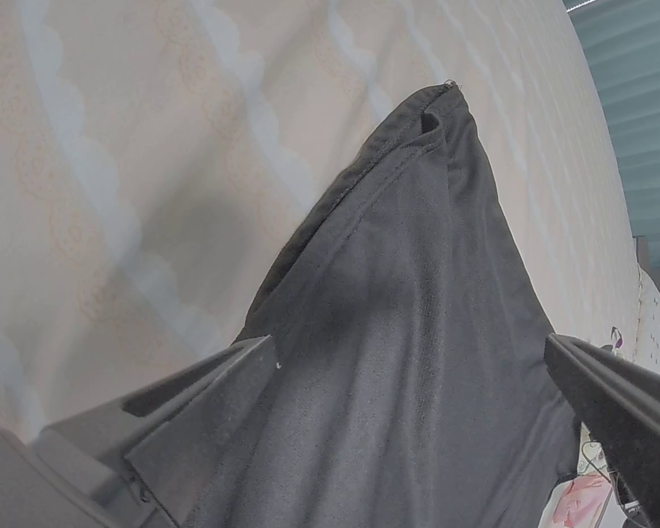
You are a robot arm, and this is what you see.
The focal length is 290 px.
Tell me which of the surface at (392,343) and the surface at (242,197) sits nearer to the lens.
=> The surface at (242,197).
What distance is the surface at (165,370) from the camera at (cm)?
=> About 12.2 centimetres.
Need depth of the surface at (369,388) from the camera. I need it in cm.
=> About 16.7 centimetres.
Give me the range from the camera to the surface at (627,168). I need it in cm.
=> About 94.2 centimetres.
Looking at this photo, what's the depth of the surface at (245,148) (cm)?
=> About 13.1 centimetres.
If I'm looking through this camera, how far away is the surface at (336,34) (cm)?
=> About 14.7 centimetres.
